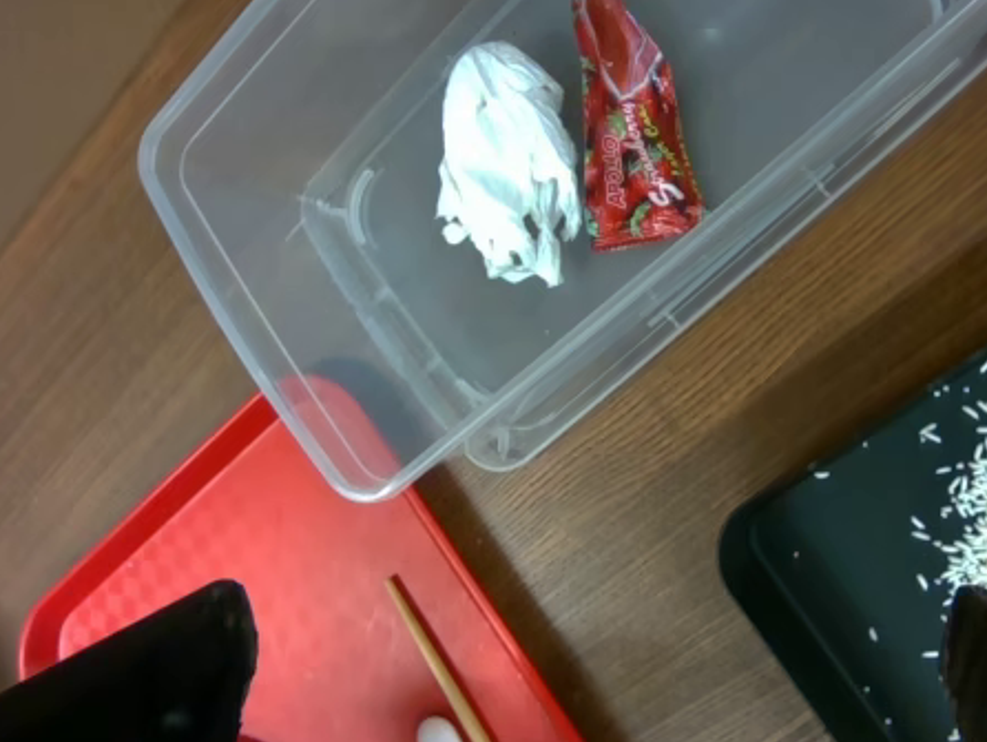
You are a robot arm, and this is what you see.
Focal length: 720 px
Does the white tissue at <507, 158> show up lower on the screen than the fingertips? no
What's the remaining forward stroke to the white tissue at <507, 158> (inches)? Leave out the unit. 9.9
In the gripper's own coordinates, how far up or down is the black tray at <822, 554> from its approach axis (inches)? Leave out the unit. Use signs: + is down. 5.3
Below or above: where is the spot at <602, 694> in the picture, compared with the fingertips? below
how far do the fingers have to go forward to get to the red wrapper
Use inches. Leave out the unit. 9.2
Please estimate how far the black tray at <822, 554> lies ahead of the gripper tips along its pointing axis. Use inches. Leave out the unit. 6.8
